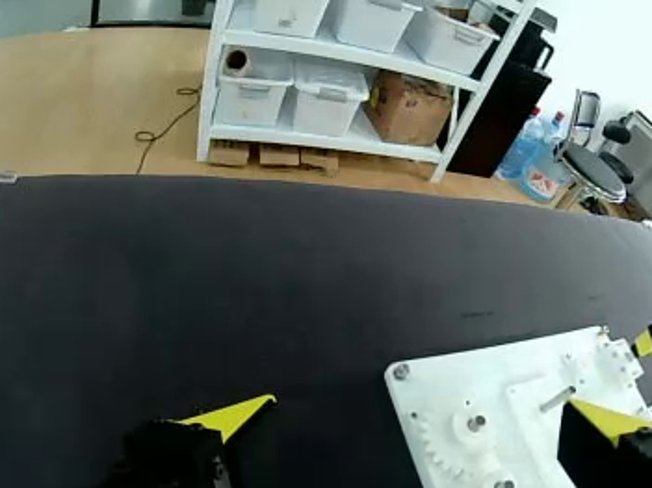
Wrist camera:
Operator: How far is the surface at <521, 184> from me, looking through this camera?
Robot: Roughly 1.82m.
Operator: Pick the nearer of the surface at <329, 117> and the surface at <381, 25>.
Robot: The surface at <381, 25> is closer.
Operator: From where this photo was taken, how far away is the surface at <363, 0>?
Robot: Estimated at 1.15m.
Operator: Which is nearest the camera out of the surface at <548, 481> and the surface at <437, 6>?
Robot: The surface at <548, 481> is closest.
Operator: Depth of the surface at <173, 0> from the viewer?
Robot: That's 2.01m.
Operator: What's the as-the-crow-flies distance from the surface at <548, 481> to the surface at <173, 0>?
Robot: I get 2.76m.
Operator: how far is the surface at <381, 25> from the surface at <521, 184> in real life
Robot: Approximately 1.13m.
